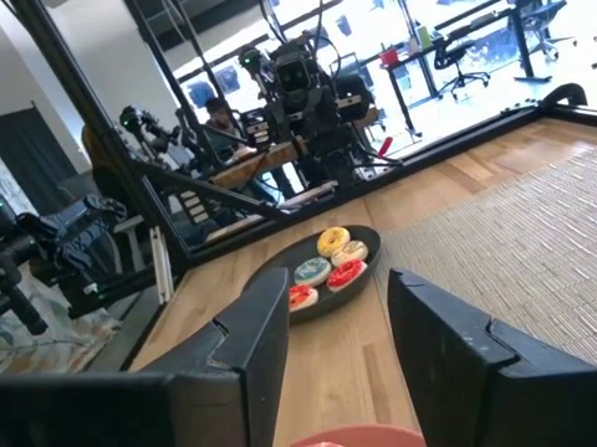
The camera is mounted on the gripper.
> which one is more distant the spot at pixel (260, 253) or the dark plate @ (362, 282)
The spot at pixel (260, 253).
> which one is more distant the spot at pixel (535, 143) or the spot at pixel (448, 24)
The spot at pixel (448, 24).
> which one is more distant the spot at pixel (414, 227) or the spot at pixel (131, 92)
The spot at pixel (131, 92).
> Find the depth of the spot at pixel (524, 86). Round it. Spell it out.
Three hundred thirty-eight centimetres.
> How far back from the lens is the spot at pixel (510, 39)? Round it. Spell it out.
Three hundred fifty-nine centimetres.
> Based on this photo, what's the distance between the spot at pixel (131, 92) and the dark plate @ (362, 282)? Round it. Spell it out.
Three hundred forty centimetres.
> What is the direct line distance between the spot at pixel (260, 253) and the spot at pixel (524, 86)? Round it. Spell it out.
Three hundred fifty-four centimetres.
